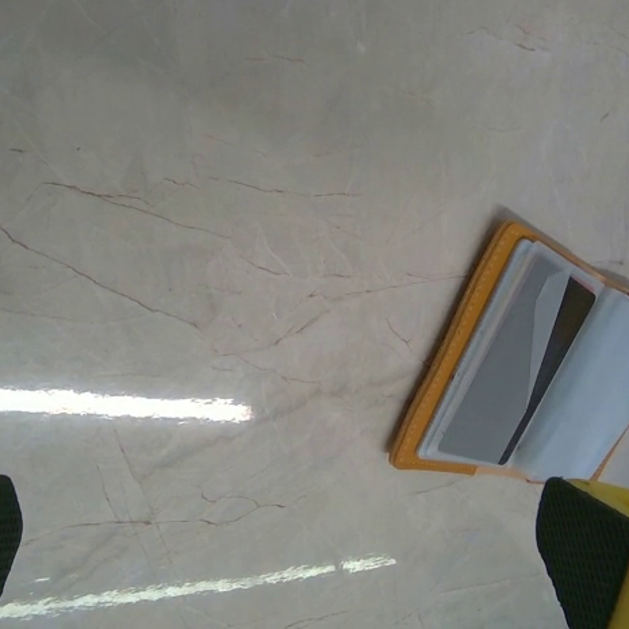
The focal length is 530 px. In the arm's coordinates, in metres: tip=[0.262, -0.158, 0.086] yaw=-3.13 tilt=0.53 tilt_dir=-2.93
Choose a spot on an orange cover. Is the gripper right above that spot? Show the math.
Orange cover: at (511, 233)
Going straight down, the gripper lands at: (151, 357)
Gap right in the image ~ 0.133 m
Gap up in the image ~ 0.022 m
Image right, in the arm's axes = (cos(yaw), sin(yaw)) = (cos(-3.13), sin(-3.13)) = (-1.000, -0.012)
Image up, in the arm's axes = (-sin(yaw), cos(yaw)) = (0.012, -1.000)
Move = gap right * image right + gap up * image up = 0.133 * (-1.000, -0.012) + 0.022 * (0.012, -1.000) = (-0.133, -0.024) m
Target = tip + move = (0.262, -0.158) + (-0.133, -0.024) = (0.129, -0.182) m
Distance to move = sqrt((-0.133)**2 + (-0.024)**2) = 0.135 m
Lined up (within 0.02 m)? 0.135 >= 0.02, so no
